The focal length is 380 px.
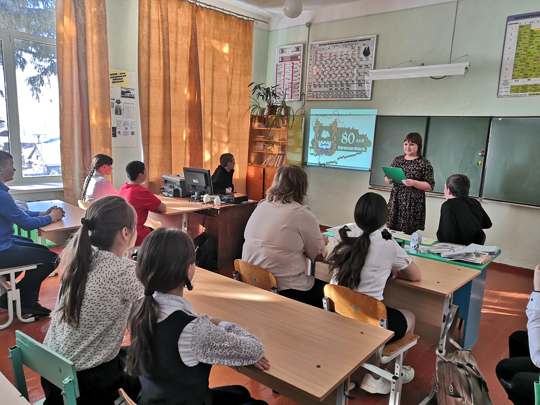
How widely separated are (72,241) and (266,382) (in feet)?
2.94

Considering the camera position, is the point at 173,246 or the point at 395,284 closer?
the point at 173,246

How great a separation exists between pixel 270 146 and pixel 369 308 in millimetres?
5003

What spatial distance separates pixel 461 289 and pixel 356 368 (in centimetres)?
148

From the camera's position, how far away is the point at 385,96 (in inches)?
211

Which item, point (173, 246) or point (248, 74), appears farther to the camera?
point (248, 74)

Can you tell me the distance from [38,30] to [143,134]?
5.38ft

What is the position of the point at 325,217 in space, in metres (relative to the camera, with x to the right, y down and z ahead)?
(0.91, 0.25, 6.23)

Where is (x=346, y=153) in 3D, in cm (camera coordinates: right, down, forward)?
(116, -74, 583)

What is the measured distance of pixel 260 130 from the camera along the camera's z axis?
266 inches

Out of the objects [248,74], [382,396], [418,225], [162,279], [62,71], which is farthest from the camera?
[248,74]

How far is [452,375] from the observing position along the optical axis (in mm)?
1771

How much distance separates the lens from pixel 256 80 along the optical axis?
6.76 m

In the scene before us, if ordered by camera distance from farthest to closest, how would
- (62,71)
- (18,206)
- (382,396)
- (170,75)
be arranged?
(170,75) > (62,71) > (18,206) > (382,396)

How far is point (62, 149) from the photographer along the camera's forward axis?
177 inches

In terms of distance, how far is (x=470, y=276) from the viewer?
7.21ft

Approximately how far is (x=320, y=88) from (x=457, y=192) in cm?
360

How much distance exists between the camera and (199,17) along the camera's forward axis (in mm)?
5672

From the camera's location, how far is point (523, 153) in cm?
433

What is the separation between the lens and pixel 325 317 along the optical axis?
1.59m

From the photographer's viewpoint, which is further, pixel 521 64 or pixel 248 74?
pixel 248 74

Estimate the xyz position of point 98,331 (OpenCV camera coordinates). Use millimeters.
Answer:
(-620, 466, 1382)

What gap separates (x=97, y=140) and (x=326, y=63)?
3545mm
